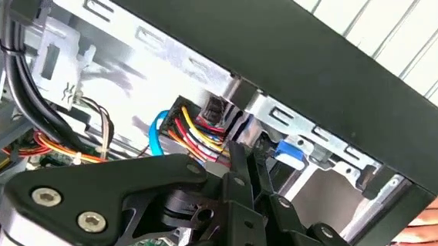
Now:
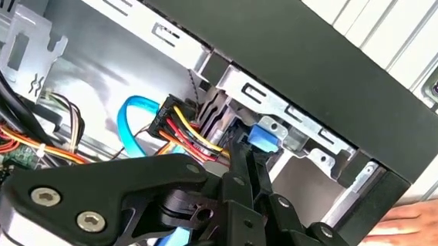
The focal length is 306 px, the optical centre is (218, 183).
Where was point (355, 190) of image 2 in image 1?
[379, 200]
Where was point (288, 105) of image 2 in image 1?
[315, 125]
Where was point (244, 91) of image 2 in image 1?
[272, 114]
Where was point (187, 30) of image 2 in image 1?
[216, 61]
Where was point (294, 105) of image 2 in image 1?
[321, 126]
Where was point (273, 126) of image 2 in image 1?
[299, 142]
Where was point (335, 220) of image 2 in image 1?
[357, 227]
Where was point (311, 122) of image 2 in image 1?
[338, 140]
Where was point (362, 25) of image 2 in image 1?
[394, 11]
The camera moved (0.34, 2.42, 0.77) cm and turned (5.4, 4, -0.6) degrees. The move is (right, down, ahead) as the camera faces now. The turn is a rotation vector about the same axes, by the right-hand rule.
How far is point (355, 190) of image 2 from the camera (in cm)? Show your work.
Same point in image 1: (379, 200)
Lens distortion: small
With the camera's turn undone = (379, 200) rotated by (-5.4, -4, 0.6) degrees = (354, 230)
Parallax in y = 230 − 190 = 40 px
Pixels from centre = 230 − 183 = 47 px
Depth = (focal length × move down − pixels from centre × move ahead) ÷ parallax = (306 × 2.42 − 47 × 0.77) ÷ 40 = (740.52 − 36.19) ÷ 40 = 704.33 ÷ 40 = 17.6 cm
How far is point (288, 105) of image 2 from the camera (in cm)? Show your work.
Same point in image 1: (315, 125)
Lens distortion: small
With the camera's turn undone = (315, 125) rotated by (-5.4, -4, 0.6) degrees = (291, 156)
Parallax in y = 156 − 105 = 51 px
Pixels from centre = 156 − 183 = -27 px
Depth = (focal length × move down − pixels from centre × move ahead) ÷ parallax = (306 × 2.42 − (-27) × 0.77) ÷ 51 = (740.52 − (-20.79)) ÷ 51 = 761.31 ÷ 51 = 14.9 cm
